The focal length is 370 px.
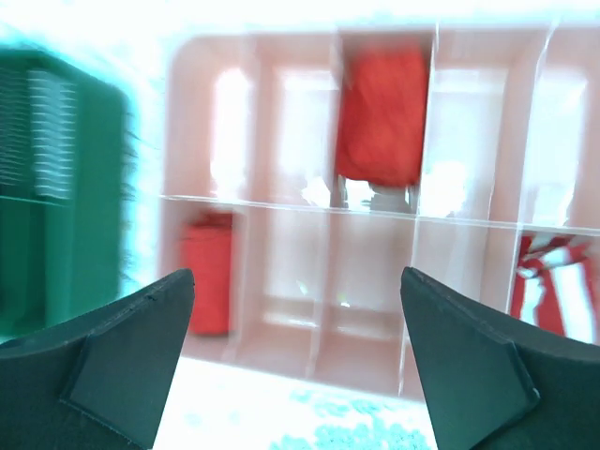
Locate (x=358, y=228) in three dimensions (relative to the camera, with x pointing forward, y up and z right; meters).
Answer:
(0.315, 0.001, 0.050)

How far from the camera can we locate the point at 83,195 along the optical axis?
11.65 inches

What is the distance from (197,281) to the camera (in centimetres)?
27.8

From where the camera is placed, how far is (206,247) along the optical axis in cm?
27.9

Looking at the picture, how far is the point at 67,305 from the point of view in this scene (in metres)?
0.289

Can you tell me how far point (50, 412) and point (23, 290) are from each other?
323 millimetres

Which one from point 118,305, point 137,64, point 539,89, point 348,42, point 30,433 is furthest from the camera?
point 137,64

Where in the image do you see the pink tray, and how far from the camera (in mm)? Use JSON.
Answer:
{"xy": [281, 328], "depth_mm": 335}

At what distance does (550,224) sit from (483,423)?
0.837 ft

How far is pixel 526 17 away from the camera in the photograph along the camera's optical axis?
273 millimetres

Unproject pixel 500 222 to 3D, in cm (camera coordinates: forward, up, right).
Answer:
(28.4, 0.5, 15.5)

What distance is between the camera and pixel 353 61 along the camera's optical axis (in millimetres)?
249

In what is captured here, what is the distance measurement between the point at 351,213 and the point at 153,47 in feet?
0.796

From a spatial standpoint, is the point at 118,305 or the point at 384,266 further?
the point at 384,266

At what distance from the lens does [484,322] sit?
0.088 metres

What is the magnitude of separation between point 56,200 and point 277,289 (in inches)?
7.92

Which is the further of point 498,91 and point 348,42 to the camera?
point 498,91

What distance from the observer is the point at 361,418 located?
0.327 meters
